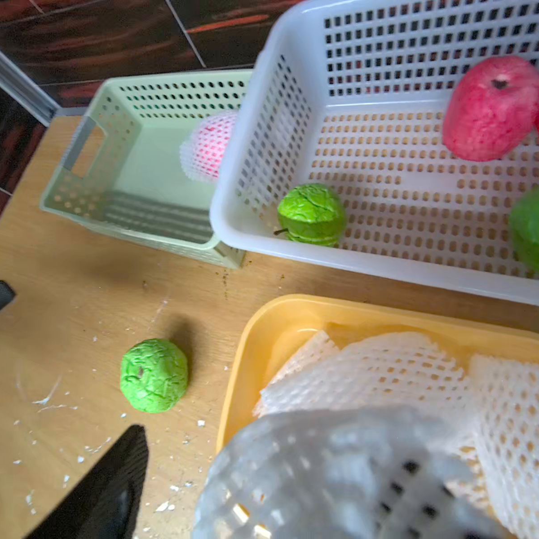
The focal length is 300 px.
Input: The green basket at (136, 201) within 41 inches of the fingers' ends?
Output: Yes
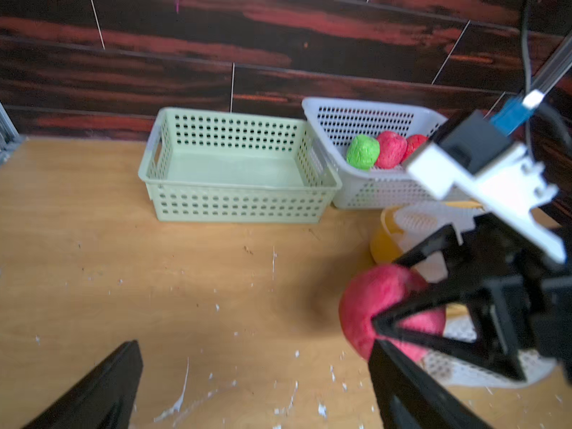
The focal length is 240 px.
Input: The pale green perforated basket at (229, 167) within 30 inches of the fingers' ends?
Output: Yes
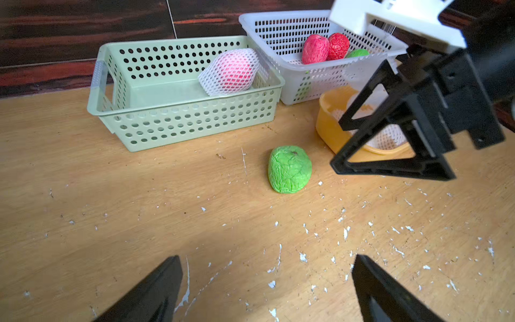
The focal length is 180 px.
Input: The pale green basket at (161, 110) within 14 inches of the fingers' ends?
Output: Yes
